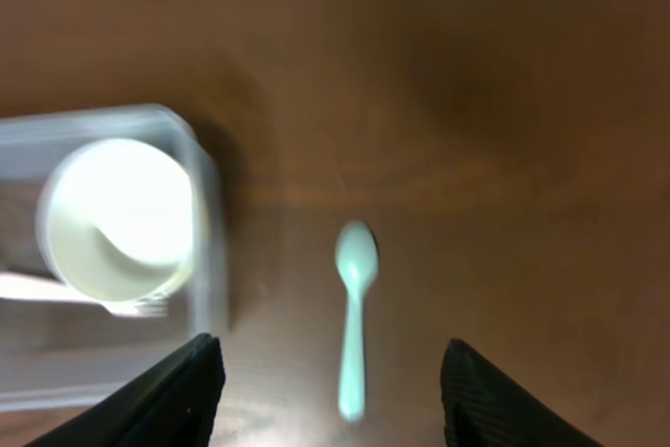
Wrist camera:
gripper approach distance the mint green spoon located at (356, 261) ... 22.1 cm
the mint green spoon side relative to gripper (left/right) ... Right
